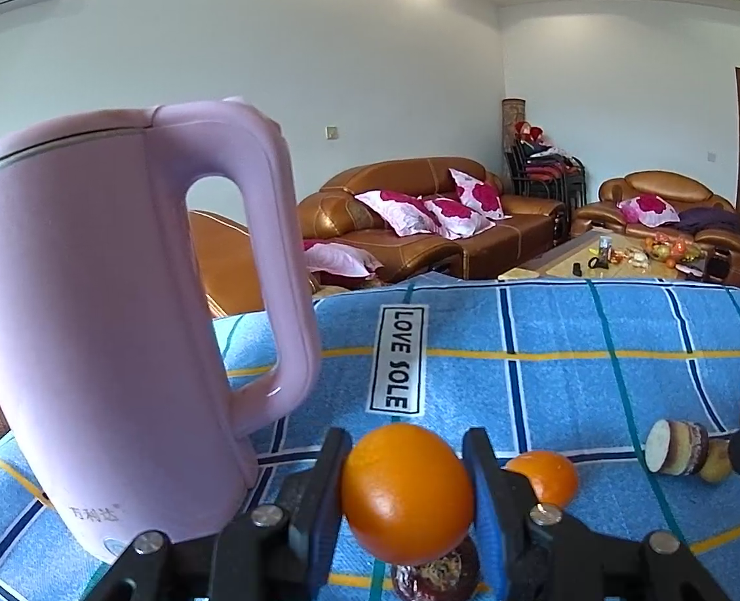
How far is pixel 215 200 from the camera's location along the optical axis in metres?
2.07

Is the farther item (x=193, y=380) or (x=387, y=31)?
(x=387, y=31)

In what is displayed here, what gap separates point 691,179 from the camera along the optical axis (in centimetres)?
270.0

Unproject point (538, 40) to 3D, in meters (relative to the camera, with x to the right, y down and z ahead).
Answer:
(1.769, -2.966, 3.493)

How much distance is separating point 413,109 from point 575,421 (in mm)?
3260

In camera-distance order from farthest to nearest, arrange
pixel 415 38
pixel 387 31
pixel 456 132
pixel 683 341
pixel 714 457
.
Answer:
pixel 456 132
pixel 415 38
pixel 387 31
pixel 683 341
pixel 714 457

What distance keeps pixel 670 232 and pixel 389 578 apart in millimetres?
3208

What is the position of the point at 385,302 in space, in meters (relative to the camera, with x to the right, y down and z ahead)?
(0.012, 0.002, 0.316)

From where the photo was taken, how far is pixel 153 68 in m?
1.62

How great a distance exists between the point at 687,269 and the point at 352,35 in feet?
8.50

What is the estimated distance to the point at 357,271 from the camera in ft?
4.36

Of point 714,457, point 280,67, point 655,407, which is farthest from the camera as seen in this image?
point 280,67

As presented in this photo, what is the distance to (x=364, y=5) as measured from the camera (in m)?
2.44

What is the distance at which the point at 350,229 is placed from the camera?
7.460 ft

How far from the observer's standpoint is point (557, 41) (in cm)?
336.6

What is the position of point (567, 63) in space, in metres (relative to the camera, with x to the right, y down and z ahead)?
(2.025, -2.619, 3.387)

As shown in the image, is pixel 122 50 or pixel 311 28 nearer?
pixel 122 50

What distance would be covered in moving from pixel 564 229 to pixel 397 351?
11.308 ft

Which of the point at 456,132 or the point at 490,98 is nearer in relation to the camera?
the point at 456,132

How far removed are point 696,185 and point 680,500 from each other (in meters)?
3.91

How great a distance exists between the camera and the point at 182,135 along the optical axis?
145mm

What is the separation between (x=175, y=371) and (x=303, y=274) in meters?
0.07

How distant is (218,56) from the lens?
185.6cm
